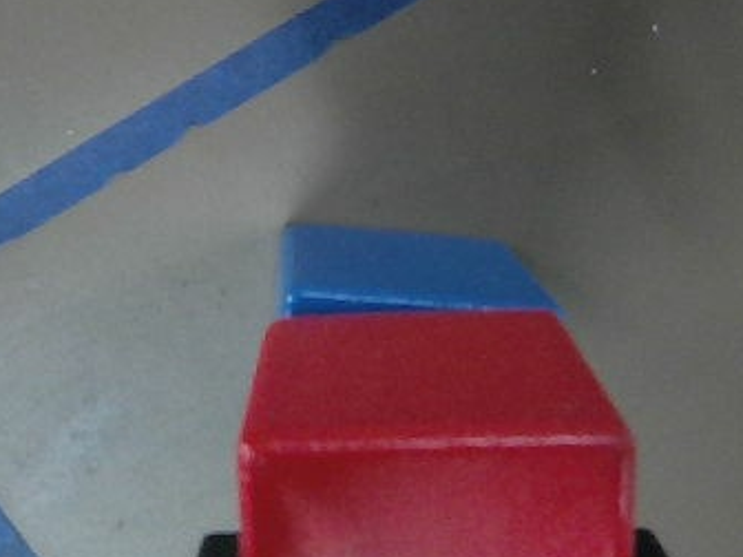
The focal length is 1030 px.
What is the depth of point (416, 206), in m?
0.222
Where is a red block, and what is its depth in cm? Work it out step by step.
Position in the image: (441, 458)
Opposite edges: (244, 529), (631, 529)
Apparent size = 631 − 244 = 387 px
Real size ≈ 5.1 cm
Depth = focal length × real size ÷ apparent size = 1030 × 5.1 ÷ 387 = 13.6 cm
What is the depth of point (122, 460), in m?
0.231
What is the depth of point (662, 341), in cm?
23.3
